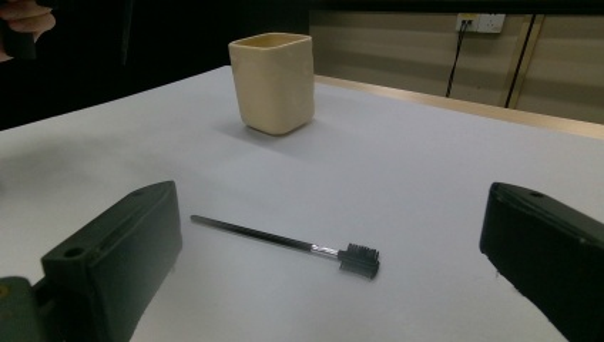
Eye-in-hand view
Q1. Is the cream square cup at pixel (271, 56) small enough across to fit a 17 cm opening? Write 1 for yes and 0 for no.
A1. 1

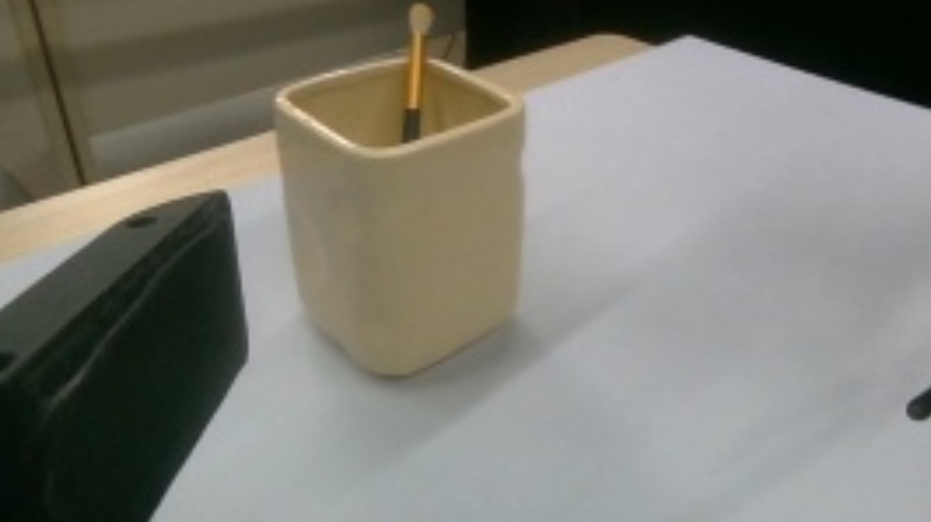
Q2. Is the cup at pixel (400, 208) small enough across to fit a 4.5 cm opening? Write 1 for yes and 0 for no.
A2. 0

